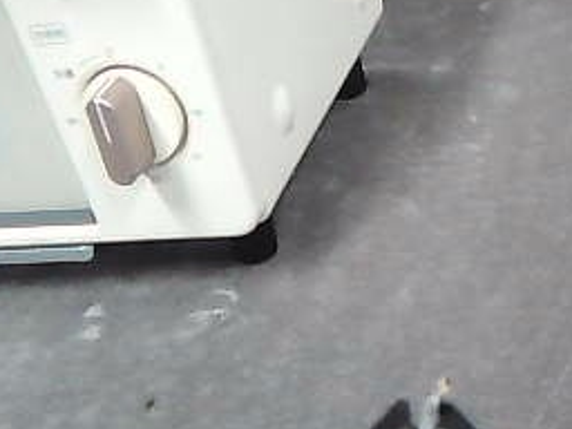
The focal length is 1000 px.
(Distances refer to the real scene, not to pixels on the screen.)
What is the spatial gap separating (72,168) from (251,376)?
102 millimetres

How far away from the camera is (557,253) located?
1.174 feet

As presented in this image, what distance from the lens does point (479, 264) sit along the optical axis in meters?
0.363

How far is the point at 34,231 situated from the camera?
401mm

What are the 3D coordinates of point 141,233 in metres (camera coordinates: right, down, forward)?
(-0.052, 0.007, 0.381)

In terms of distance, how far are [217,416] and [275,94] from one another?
124mm

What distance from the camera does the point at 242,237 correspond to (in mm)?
397

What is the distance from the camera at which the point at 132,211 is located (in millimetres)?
377

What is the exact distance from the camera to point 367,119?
487mm

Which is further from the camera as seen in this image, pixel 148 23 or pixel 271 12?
pixel 271 12

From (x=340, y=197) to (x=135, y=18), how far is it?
13.4cm

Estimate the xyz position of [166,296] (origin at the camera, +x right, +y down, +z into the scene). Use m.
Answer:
(-0.046, 0.032, 0.398)

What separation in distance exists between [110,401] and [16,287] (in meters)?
0.101

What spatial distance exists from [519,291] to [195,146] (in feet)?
0.403

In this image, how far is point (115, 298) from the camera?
40.7 cm

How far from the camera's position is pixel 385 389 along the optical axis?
12.59 inches

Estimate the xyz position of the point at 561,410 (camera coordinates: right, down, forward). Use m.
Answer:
(0.082, 0.058, 0.292)

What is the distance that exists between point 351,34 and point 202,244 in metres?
0.125

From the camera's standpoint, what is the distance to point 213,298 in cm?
39.0
